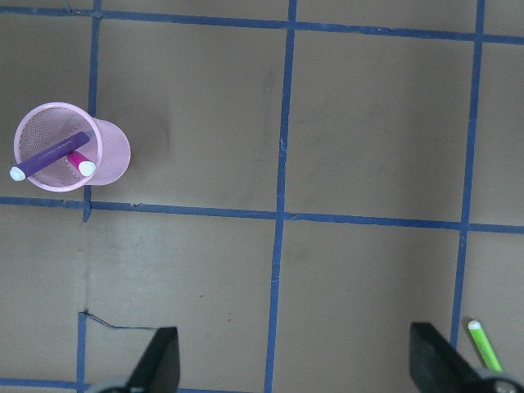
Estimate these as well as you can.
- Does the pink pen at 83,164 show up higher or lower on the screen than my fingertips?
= higher
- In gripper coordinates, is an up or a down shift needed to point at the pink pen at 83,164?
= up
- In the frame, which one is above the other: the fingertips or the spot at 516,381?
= the fingertips
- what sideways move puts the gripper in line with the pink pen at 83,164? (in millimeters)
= 196 to the left
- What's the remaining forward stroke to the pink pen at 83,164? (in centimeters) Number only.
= 23.4
